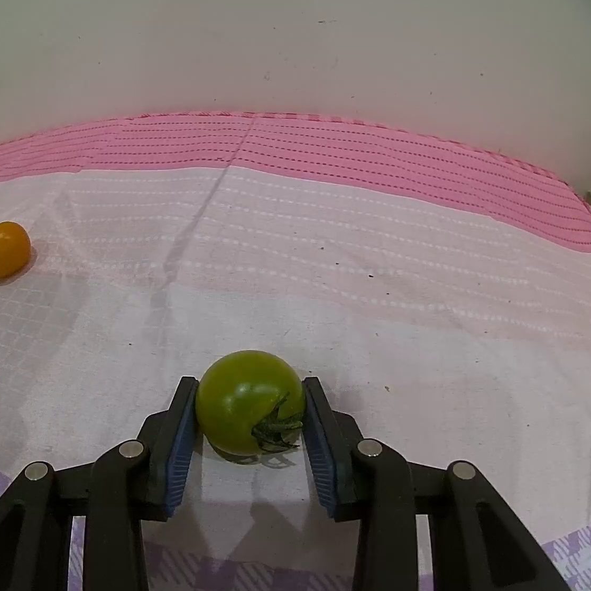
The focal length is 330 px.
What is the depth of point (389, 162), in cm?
25.9
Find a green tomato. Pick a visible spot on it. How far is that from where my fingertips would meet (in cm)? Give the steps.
Where the fingertips would meet: pixel (250, 392), depth ≈ 12.9 cm
Green tomato: pixel (248, 402), depth ≈ 9.6 cm
Ahead = object depth - fingertip depth = 9.6 - 12.9 = -3.3 cm
Right of the fingertips ≈ -0.1 cm
Down from the fingertips ≈ -0.6 cm
Straight-line distance = √(ahead² + right² + down²) = √((-3.3)² + (-0.1)² + (-0.6)²) = 3.4 cm
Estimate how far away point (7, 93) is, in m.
0.314
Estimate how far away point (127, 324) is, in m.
0.149
